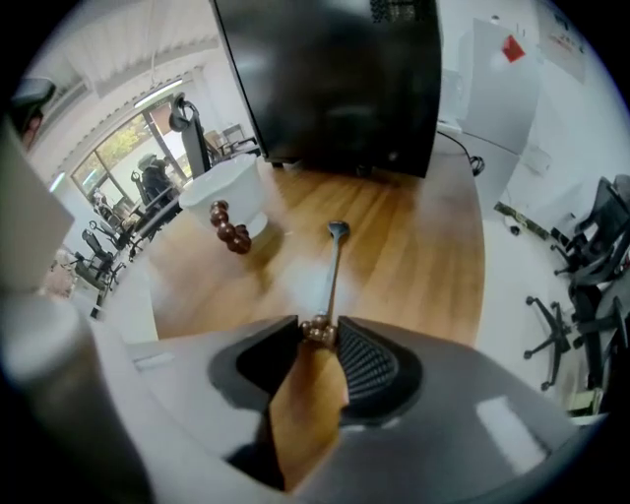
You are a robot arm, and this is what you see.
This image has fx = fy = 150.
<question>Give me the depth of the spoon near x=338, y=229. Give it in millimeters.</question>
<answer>165 millimeters</answer>
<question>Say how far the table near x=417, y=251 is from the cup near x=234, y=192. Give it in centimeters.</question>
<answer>19.5 centimeters</answer>
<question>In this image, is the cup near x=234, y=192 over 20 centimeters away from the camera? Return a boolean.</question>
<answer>False</answer>
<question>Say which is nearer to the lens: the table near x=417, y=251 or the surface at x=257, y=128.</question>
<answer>The table near x=417, y=251</answer>
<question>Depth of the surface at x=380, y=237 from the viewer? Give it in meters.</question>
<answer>0.155 meters</answer>
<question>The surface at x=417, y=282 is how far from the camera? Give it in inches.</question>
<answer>4.6 inches</answer>
